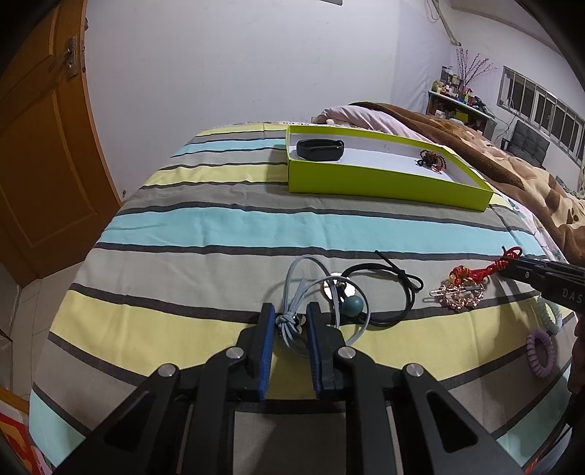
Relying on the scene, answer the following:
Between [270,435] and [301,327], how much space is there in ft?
0.198

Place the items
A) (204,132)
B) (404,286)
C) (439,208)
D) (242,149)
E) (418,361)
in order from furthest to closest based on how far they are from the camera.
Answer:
(204,132) → (242,149) → (439,208) → (404,286) → (418,361)

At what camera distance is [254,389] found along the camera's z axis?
6.1 cm

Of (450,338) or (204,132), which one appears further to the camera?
(204,132)

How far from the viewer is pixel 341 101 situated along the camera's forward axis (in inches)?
50.56

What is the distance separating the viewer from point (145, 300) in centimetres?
12.7

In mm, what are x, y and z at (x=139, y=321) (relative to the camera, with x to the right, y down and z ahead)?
(-96, 45, 116)

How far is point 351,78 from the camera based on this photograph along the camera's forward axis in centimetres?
117.9

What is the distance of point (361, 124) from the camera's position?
1.930 feet

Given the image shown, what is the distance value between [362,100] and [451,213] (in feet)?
5.294

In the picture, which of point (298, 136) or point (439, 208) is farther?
point (298, 136)

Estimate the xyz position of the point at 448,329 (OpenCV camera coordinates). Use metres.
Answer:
(0.106, 0.053, 0.116)

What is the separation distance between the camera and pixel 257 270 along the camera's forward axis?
15.0 centimetres

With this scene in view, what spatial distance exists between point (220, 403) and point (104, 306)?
5.31 inches

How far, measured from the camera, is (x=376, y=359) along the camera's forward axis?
0.353 feet

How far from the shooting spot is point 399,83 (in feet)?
4.448

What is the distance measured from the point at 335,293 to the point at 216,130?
0.411m

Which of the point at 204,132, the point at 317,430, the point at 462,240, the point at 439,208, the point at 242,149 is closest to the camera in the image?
the point at 317,430

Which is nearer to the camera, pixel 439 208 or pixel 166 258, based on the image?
pixel 166 258

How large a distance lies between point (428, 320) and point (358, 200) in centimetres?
13.4

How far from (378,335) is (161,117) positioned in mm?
1252

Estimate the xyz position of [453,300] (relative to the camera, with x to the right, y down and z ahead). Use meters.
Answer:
(0.121, 0.036, 0.131)

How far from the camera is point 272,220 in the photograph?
18.5 centimetres
